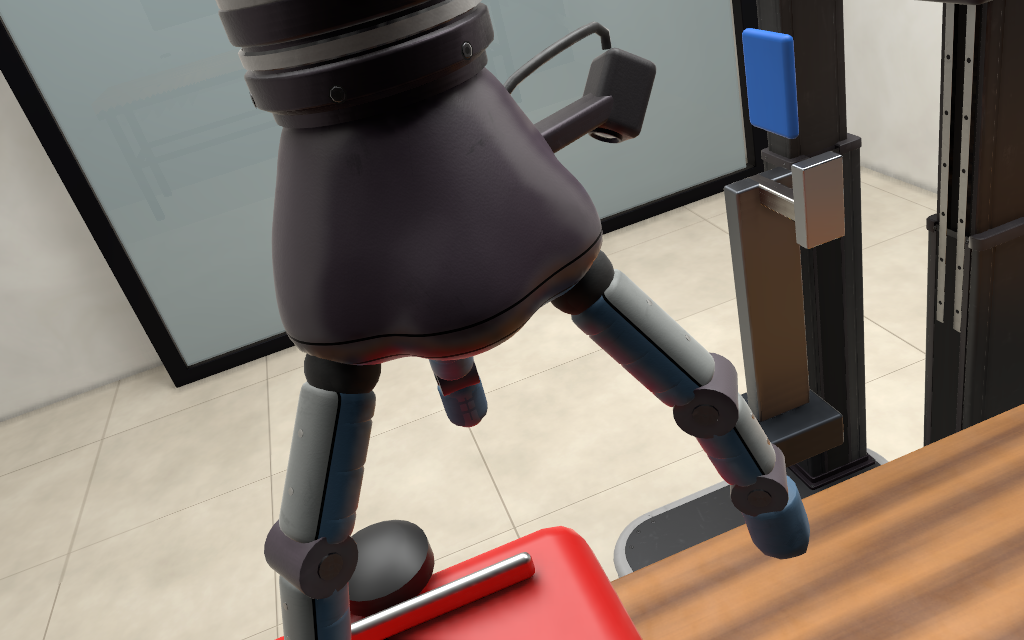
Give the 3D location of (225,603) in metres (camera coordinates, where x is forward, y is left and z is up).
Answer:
(1.946, 0.709, -0.702)

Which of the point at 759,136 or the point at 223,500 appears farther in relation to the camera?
the point at 759,136

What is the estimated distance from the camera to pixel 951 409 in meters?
1.02

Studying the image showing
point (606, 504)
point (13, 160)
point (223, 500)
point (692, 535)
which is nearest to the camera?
point (692, 535)

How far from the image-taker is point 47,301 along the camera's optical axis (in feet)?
9.72

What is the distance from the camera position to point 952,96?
0.83 metres

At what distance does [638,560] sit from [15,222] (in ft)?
8.42

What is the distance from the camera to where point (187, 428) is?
2.71m

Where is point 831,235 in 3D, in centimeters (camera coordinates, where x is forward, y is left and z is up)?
(63.5, -25.8, 6.8)

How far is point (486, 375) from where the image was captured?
2.55 meters

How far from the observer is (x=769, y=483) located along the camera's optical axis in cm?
22.4

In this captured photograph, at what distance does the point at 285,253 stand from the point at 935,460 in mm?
764

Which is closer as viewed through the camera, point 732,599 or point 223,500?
point 732,599

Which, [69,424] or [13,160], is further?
[69,424]

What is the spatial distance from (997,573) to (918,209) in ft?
8.09

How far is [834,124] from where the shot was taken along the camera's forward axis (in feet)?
3.85

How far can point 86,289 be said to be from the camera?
2.99m

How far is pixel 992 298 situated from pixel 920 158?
7.402ft

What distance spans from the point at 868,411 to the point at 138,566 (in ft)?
6.48

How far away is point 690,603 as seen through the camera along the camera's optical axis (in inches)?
27.43

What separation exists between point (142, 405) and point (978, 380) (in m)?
2.79

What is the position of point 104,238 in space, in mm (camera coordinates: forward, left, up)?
(2687, 1393, 279)

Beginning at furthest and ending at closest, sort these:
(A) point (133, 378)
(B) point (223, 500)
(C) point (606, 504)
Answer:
(A) point (133, 378) > (B) point (223, 500) > (C) point (606, 504)
